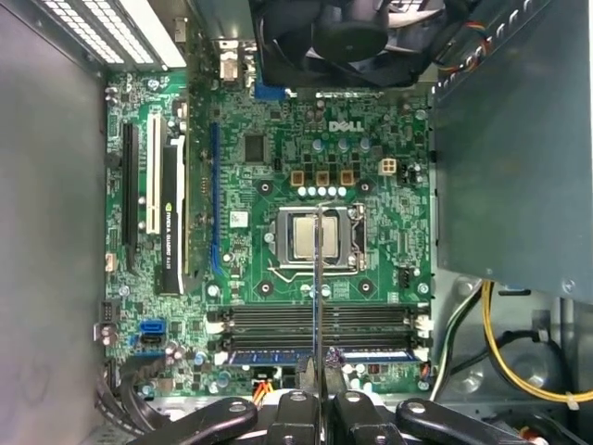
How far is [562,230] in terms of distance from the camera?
153mm

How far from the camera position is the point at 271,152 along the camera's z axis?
0.278 metres

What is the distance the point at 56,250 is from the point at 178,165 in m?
0.097

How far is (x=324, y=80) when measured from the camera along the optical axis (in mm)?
228

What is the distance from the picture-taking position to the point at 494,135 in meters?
0.206

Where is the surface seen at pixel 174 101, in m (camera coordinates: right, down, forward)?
(-0.091, -0.095, 0.275)

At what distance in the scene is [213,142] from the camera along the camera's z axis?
263 mm

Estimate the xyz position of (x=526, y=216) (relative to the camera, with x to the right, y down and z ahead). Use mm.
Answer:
(113, -5, 177)

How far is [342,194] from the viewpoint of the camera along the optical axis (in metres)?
0.271

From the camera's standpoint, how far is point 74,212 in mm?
241

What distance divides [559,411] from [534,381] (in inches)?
1.02

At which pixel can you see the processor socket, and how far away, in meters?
[304,237], 0.271 meters

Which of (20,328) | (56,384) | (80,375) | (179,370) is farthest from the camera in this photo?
(179,370)

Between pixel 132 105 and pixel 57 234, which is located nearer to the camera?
pixel 57 234

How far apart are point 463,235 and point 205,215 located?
171 millimetres

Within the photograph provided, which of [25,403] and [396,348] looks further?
[396,348]

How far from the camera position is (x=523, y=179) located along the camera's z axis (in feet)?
0.592

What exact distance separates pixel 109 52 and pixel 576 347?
1.313 ft

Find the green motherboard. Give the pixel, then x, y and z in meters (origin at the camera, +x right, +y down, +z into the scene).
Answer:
[371, 213], at (0.057, -0.010, 0.278)
